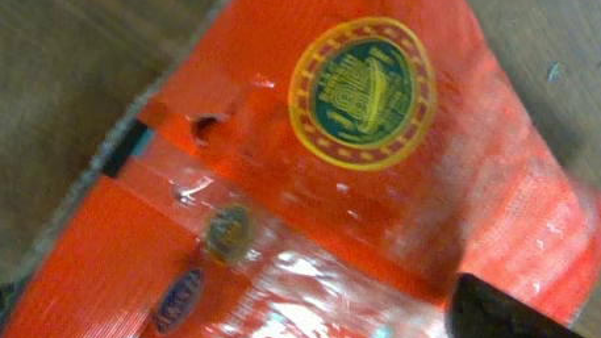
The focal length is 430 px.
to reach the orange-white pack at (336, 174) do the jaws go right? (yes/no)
Yes
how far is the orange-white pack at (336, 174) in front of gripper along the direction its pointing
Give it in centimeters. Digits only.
0.9
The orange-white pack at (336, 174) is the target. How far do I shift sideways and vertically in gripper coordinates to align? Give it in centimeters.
right 1.9, then up 2.5
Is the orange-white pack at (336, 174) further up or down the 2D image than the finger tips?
Up
